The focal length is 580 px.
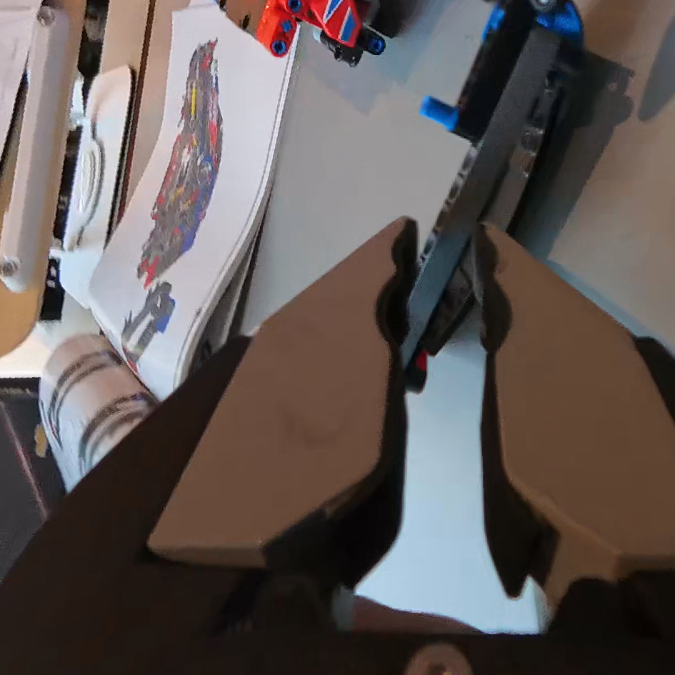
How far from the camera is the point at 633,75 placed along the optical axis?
13.6cm

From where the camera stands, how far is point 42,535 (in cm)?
7.6

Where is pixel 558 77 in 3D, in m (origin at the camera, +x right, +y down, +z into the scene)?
(0.059, -0.069, 0.137)

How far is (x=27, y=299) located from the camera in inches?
19.15

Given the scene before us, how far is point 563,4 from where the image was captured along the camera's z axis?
0.109 metres

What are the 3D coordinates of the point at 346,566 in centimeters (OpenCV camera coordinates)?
(0.2, 2.8, 7.6)

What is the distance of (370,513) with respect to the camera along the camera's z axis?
73 mm

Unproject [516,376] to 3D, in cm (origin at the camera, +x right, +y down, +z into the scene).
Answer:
(2.8, 0.6, 8.5)

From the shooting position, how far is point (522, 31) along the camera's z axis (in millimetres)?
127

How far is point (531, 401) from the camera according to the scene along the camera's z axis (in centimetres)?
8.0

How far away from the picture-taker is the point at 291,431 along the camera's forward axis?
0.271ft

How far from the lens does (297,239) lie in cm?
28.0
